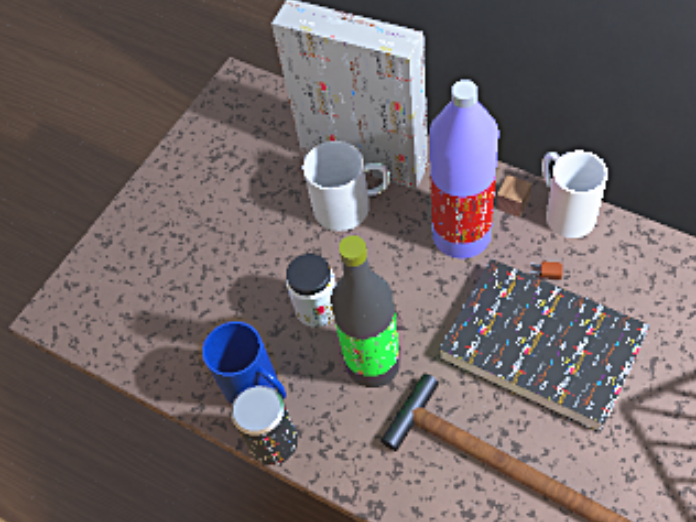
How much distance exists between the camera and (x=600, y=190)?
1224 mm

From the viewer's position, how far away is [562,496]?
1.085 meters

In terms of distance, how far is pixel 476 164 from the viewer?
112.3cm

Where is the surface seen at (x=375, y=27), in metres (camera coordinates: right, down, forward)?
(0.037, -0.304, 1.182)

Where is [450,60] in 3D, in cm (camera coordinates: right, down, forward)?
(18.2, -35.3, 158.6)

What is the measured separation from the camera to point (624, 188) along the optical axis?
1604mm

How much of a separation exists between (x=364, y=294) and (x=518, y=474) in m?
0.314

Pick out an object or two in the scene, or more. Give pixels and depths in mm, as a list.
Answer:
- jar (311,289): 1186 mm
- mug (338,170): 1369 mm

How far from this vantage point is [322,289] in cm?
119.6

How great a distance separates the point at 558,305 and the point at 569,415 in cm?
15.6

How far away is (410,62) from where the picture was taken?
3.801 feet

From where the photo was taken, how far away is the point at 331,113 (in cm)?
131.4

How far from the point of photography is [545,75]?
1490 mm
